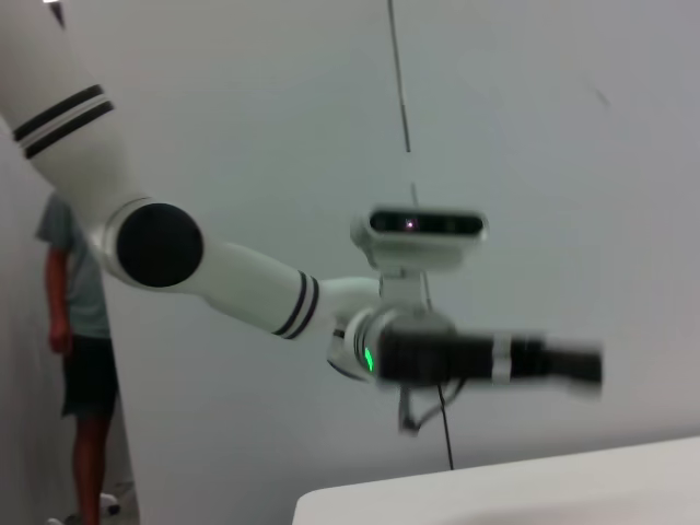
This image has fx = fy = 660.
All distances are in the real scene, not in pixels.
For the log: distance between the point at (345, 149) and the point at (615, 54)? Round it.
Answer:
Roughly 33 centimetres.
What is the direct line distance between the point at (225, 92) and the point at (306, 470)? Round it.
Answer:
Roughly 47 centimetres.
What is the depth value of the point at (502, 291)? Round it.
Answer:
Roughly 78 centimetres.
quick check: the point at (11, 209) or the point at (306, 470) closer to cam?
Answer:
The point at (306, 470).
